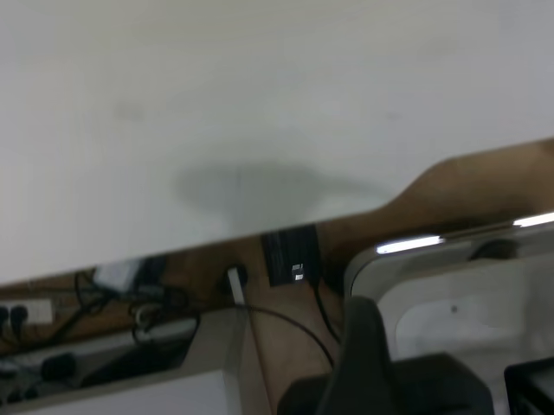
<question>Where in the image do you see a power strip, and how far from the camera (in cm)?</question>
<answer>(40, 311), 98.5 centimetres</answer>
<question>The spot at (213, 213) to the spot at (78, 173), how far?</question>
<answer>9.2 centimetres</answer>
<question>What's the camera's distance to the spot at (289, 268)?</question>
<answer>87.5 centimetres</answer>
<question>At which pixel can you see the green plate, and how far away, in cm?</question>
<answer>This photo doesn't show any green plate.</answer>
